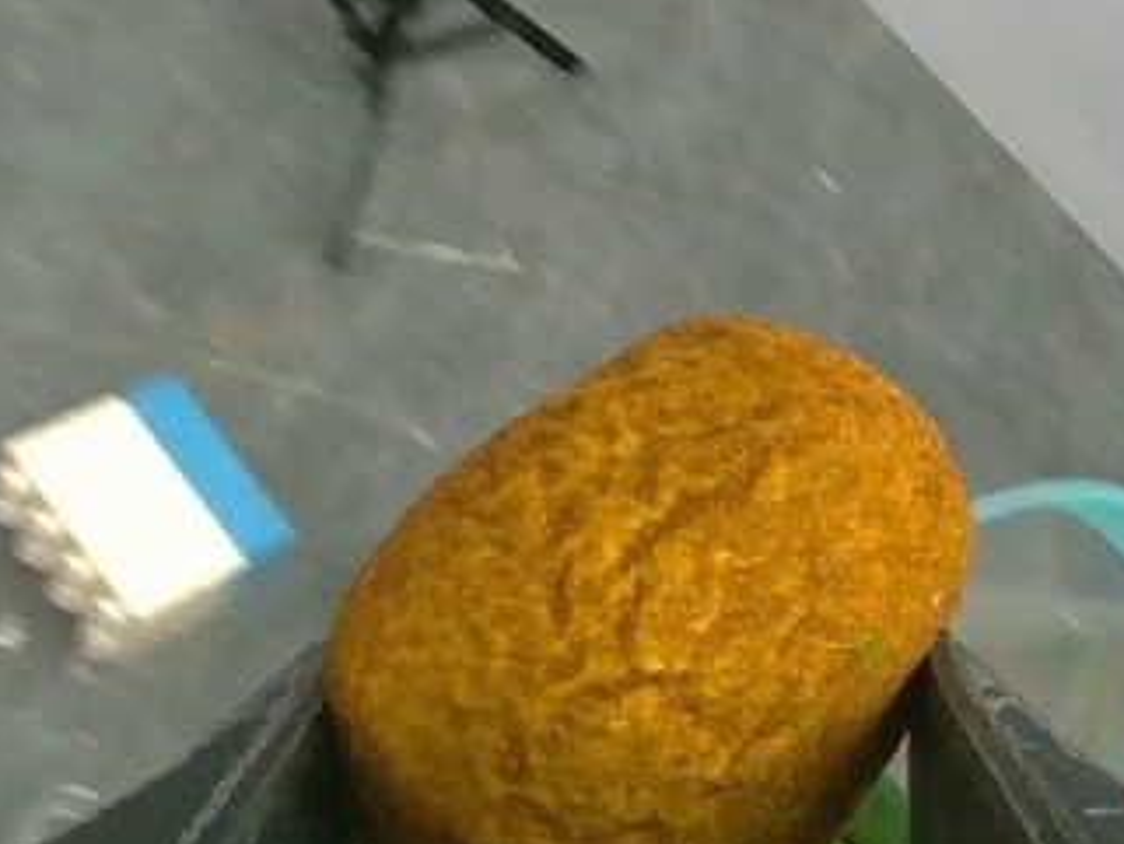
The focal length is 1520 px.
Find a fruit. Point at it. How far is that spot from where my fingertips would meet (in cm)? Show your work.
Where the fingertips would meet: at (634, 666), depth ≈ 14.9 cm
Fruit: at (653, 649), depth ≈ 11.7 cm
Ahead = object depth - fingertip depth = 11.7 - 14.9 = -3.2 cm
Right of the fingertips ≈ 0.2 cm
Down from the fingertips ≈ -0.5 cm
Straight-line distance = √(ahead² + right² + down²) = √((-3.2)² + 0.2² + (-0.5)²) = 3.2 cm
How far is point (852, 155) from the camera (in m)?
0.767
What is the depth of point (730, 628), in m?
0.119
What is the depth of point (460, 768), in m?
0.117
